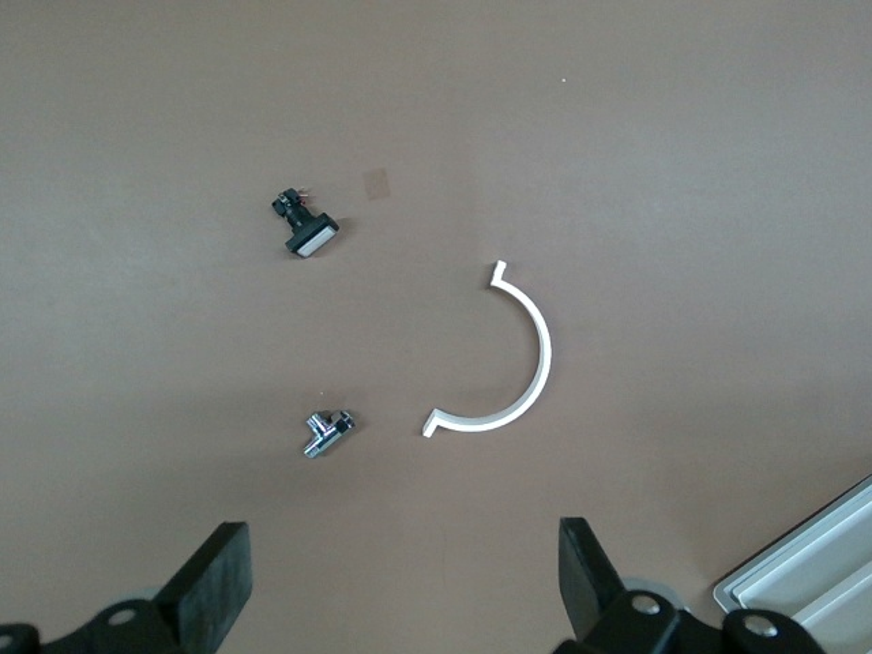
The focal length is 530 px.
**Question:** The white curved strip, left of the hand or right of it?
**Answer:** right

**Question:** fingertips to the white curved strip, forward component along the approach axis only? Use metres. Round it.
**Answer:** 0.37

